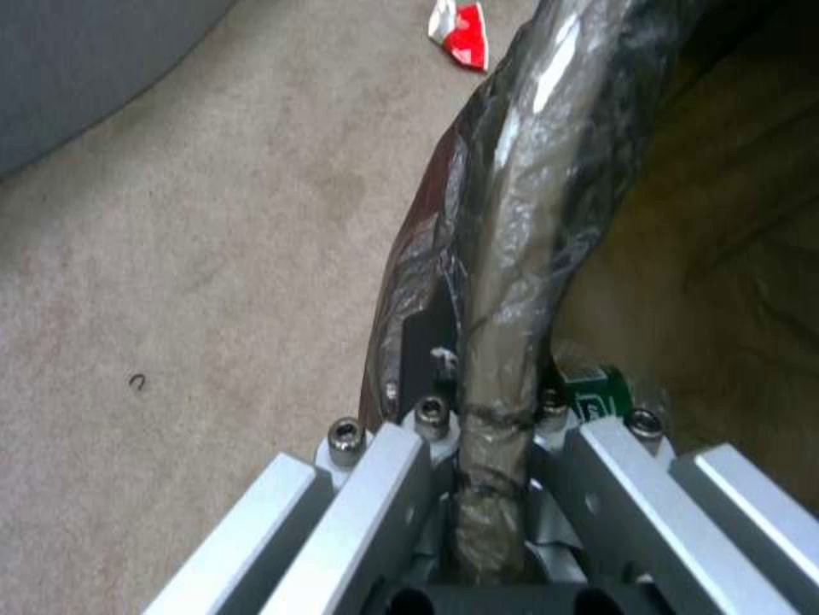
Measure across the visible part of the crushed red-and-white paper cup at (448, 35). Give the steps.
Real span ≈ 10.0 cm
Opposite edges: (429, 35), (485, 35)
Span in the image = 485 - 429 = 56 px
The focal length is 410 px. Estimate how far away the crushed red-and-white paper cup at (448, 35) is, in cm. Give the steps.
Distance = focal length · real span / span in the image = 410 · 10.0 / 56 = 73.2 cm
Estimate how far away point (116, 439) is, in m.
0.38
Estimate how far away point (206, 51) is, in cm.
66.2
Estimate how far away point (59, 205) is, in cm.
49.2
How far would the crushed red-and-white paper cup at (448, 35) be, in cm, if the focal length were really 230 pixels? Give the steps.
Distance = focal length · real span / span in the image = 230 · 10.0 / 56 = 41.1 cm
